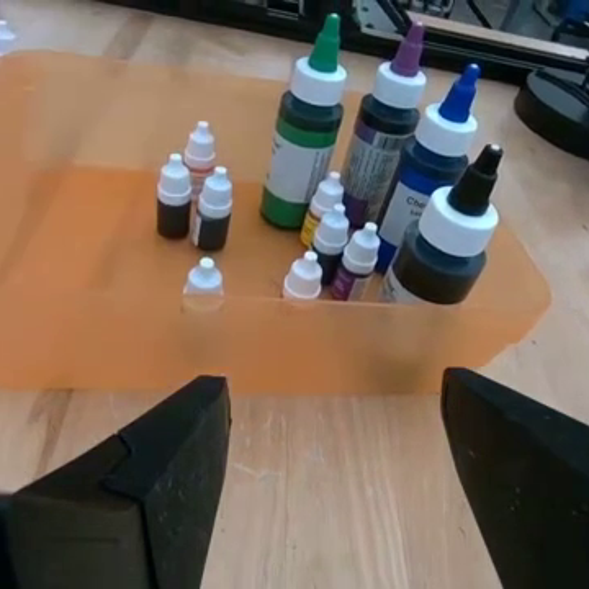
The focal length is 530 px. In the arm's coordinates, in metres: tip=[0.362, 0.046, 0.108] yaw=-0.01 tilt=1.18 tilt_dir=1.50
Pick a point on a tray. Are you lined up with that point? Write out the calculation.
Tray: at (23, 260)
Where the gripper would land if lowered vertically: (265, 581)
Offset right in the picture: about -0.130 m
Offset up in the picture: about 0.141 m
Picture right, in the arm's axes = (cos(yaw), sin(yaw)) = (cos(-0.01), sin(-0.01)) = (1.000, -0.010)
Picture up, in the arm's axes = (-sin(yaw), cos(yaw)) = (0.010, 1.000)
Move = offset right * picture right + offset up * picture up = -0.130 * (1.000, -0.010) + 0.141 * (0.010, 1.000) = (-0.129, 0.142) m
Goal = tip + move = (0.362, 0.046) + (-0.129, 0.142) = (0.233, 0.188) m
Length of the move = sqrt((-0.129)^2 + 0.142^2) = 0.192 m
Lined up (within 0.02 m)? 0.192 >= 0.02, so no
